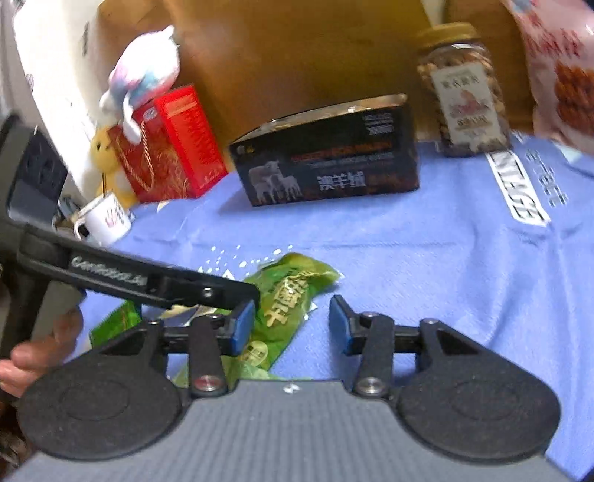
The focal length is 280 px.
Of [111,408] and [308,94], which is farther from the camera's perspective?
[308,94]

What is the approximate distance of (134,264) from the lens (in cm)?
10.8

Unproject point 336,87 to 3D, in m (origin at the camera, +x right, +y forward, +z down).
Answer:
(0.071, 0.383, -0.240)

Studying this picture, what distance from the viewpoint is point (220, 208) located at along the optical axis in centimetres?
38.9

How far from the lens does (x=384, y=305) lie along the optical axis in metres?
0.168

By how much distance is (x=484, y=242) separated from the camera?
161mm

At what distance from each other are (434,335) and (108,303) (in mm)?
364

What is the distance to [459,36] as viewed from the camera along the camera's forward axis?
20.5 centimetres

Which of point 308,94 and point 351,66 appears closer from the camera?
point 351,66

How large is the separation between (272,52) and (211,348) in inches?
17.73

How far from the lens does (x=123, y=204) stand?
559 millimetres

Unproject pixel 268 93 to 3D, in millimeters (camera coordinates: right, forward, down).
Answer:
(-39, 431, -254)

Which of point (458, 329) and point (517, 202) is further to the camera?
point (517, 202)

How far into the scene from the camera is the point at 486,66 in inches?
8.17

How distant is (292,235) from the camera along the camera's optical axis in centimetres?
27.3

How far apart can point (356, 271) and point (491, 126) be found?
24.3 centimetres

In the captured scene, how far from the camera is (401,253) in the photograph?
0.196 m

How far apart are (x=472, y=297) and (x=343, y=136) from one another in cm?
19.0

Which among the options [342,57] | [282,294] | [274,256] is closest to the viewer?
[282,294]

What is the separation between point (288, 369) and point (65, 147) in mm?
907

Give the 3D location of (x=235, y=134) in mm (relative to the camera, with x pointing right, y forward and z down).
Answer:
(-109, 508, -209)

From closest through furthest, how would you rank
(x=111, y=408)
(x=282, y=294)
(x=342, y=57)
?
(x=111, y=408) → (x=282, y=294) → (x=342, y=57)

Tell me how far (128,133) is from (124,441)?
0.503m
